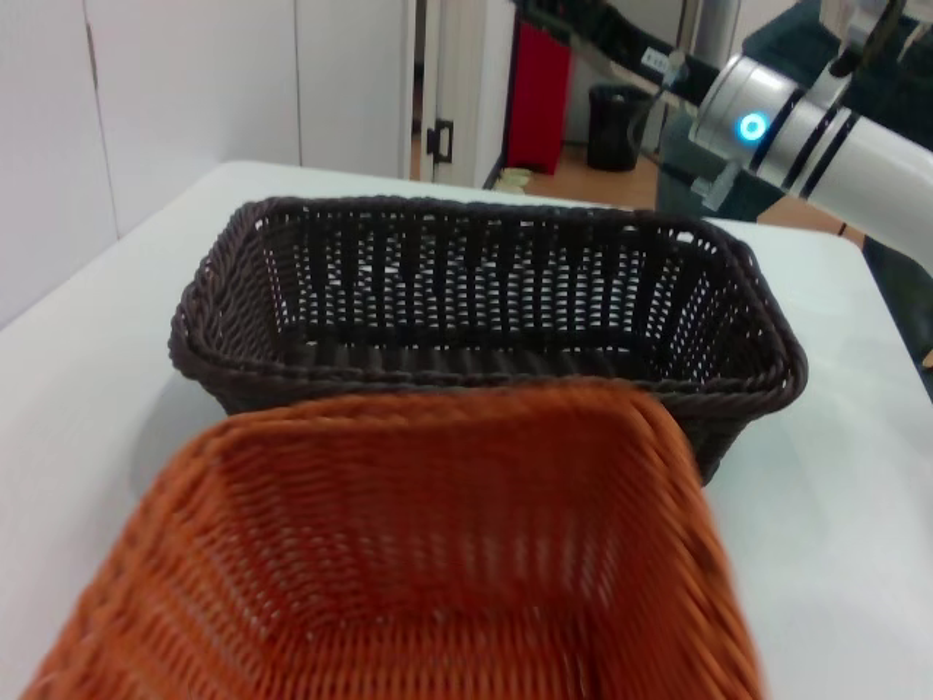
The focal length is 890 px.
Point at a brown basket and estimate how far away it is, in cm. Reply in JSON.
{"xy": [481, 292], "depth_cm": 54.4}
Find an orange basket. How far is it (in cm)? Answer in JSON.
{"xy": [410, 554], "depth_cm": 36.3}
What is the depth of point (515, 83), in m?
3.080
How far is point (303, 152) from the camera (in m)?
1.113
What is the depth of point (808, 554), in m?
0.439
